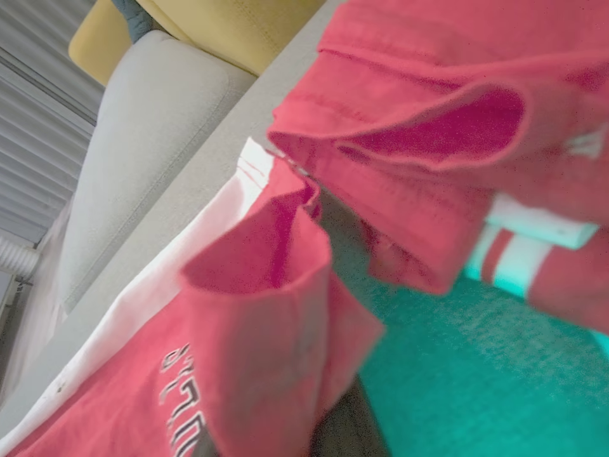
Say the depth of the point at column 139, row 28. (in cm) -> 185.8 centimeters
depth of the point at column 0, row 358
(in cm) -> 211.6 centimeters
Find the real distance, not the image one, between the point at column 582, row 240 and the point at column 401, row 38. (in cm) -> 7.5 centimeters
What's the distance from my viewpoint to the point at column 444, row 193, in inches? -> 3.5 inches
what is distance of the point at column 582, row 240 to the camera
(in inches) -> 2.7 inches
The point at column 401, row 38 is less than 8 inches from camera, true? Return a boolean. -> true
